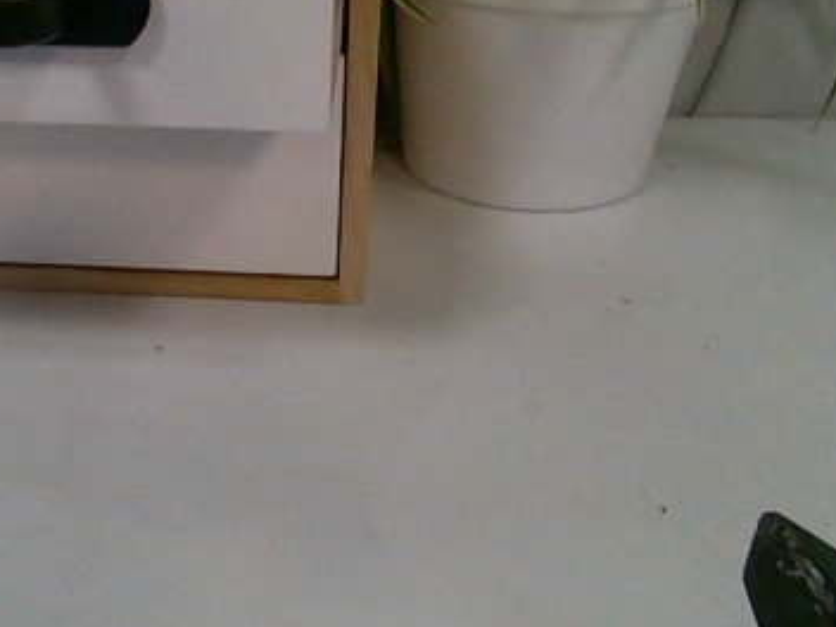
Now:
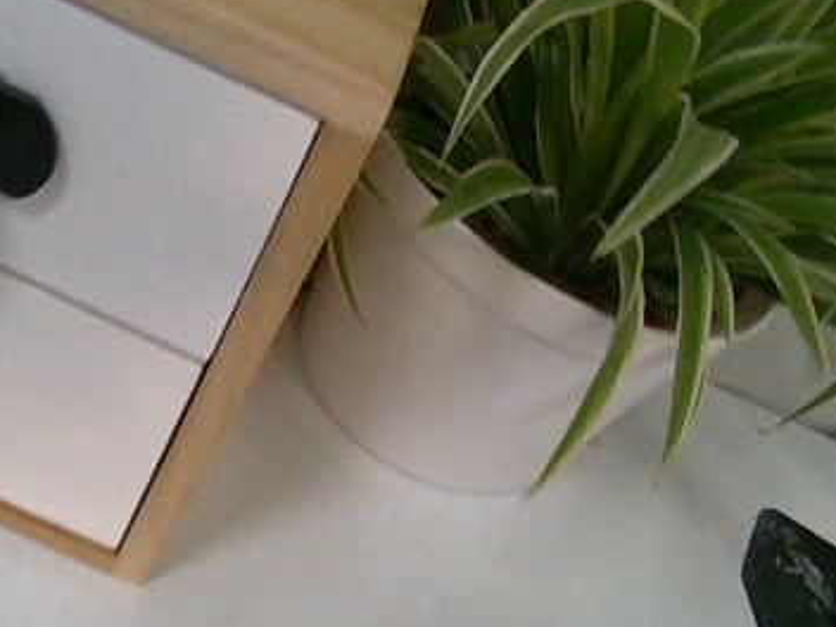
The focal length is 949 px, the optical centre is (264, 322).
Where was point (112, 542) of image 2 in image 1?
[331, 270]
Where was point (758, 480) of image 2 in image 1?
[824, 154]
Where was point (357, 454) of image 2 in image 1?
[485, 216]
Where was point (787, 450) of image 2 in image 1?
out of view
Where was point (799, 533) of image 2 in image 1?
on the gripper
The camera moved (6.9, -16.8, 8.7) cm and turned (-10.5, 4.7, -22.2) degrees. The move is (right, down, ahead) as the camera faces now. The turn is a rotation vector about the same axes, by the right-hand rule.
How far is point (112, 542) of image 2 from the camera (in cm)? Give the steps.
Match in image 1: (331, 270)
Lens distortion: small
Corrected for the turn = (331, 270) rotated by (10.5, -4.7, 22.2) degrees = (304, 112)
Parallax in y = 112 - 542 = -430 px
Pixels from centre = 112 - 322 = -210 px
Depth = (focal length * move down - pixels from centre * move ahead) / parallax = (949 * (-16.8) - (-210) * 8.7) / (-430) = (-15943.2 - (-1827)) / (-430) = -14116.2 / (-430) = 32.8 cm
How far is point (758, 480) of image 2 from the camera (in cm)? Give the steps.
Match in image 1: (824, 154)
Lens distortion: small
Corrected for the turn = (824, 154) rotated by (10.5, -4.7, 22.2) degrees = (793, 194)
Parallax in y = 194 - 480 = -286 px
Pixels from centre = 194 - 322 = -128 px
Depth = (focal length * move down - pixels from centre * move ahead) / parallax = (949 * (-16.8) - (-128) * 8.7) / (-286) = (-15943.2 - (-1113.6)) / (-286) = -14829.6 / (-286) = 51.9 cm
